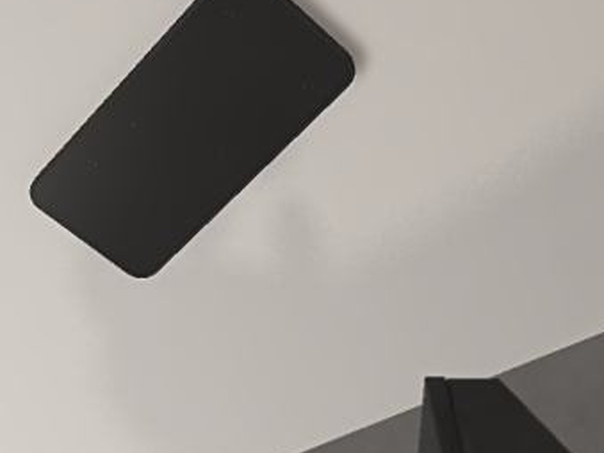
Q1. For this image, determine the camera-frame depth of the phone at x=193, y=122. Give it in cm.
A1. 40.0 cm

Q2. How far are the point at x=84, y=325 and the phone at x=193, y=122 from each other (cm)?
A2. 13.7 cm

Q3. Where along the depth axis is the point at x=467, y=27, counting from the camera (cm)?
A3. 38.9 cm

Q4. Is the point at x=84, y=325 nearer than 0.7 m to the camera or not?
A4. yep

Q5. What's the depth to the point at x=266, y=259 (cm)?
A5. 44.7 cm

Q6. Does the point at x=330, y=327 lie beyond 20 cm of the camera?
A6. yep

